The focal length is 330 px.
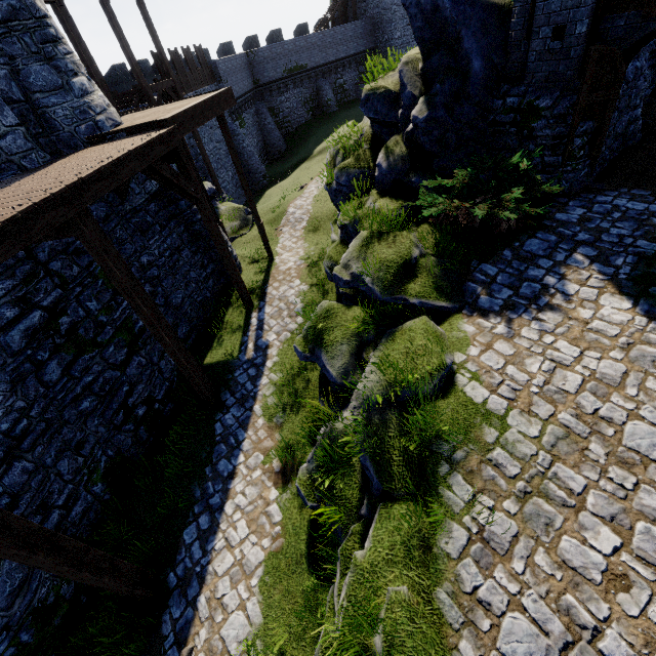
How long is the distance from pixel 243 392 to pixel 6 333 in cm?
497

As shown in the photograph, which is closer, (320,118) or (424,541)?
(424,541)

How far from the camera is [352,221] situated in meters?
9.15

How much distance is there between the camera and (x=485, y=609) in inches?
141

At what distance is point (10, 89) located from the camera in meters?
7.15

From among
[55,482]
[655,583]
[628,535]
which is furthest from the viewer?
[55,482]

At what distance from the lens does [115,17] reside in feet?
44.3

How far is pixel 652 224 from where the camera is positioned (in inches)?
244

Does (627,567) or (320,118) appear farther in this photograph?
(320,118)

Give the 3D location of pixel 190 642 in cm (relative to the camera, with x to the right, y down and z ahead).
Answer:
(-224, 510, 533)

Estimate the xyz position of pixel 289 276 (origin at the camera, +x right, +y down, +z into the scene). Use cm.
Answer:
(-145, -195, 1235)

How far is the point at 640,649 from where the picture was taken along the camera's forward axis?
3.17 metres

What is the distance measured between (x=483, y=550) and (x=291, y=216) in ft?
52.9

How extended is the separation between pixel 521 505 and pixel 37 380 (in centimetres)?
854

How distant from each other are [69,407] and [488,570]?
7.94m

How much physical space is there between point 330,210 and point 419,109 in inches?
324

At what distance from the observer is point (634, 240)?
6051 millimetres

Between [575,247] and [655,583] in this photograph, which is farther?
[575,247]

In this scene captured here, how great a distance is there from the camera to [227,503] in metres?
6.86

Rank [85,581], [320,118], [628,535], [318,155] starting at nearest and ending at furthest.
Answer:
[628,535], [85,581], [318,155], [320,118]

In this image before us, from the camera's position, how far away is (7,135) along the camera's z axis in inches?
271

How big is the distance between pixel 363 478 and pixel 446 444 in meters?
1.47

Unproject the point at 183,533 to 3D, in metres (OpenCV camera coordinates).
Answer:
(-2.90, 4.14, 6.61)
